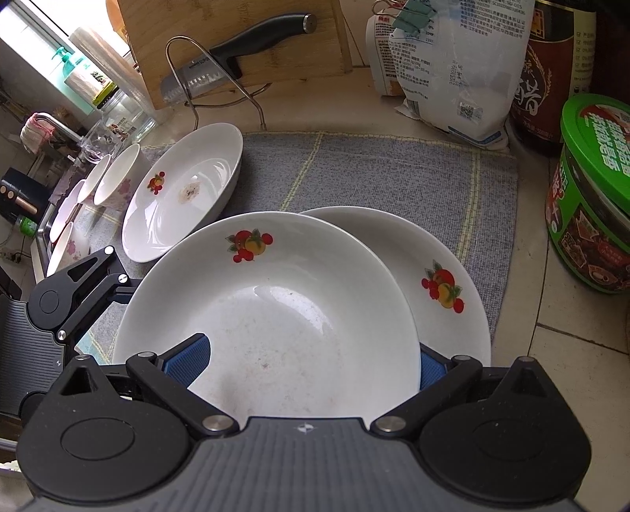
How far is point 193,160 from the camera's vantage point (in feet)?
1.084

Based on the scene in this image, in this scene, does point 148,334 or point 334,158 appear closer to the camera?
point 148,334

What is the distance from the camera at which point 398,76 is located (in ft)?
0.635

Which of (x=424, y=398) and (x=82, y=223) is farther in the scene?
(x=82, y=223)

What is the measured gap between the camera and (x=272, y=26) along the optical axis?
0.606 ft

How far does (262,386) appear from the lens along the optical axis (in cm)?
14.2

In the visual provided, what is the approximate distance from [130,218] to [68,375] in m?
0.303

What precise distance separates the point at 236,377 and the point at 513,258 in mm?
178

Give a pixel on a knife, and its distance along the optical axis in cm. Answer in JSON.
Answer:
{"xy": [236, 43], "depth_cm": 21.5}

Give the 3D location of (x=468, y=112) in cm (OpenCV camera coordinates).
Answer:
(11.5, -11.0, 16.2)

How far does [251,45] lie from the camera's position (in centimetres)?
21.2

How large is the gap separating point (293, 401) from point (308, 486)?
99mm

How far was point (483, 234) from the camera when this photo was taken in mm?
162

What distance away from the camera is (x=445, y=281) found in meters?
0.138

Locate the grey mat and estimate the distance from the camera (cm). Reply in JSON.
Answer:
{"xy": [374, 169], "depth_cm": 22.0}

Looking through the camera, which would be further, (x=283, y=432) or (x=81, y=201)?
(x=81, y=201)

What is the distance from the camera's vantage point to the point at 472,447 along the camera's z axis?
0.043m

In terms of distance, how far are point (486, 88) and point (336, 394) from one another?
0.677 ft

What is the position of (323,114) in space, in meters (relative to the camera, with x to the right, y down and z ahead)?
(0.020, -0.161, 0.278)
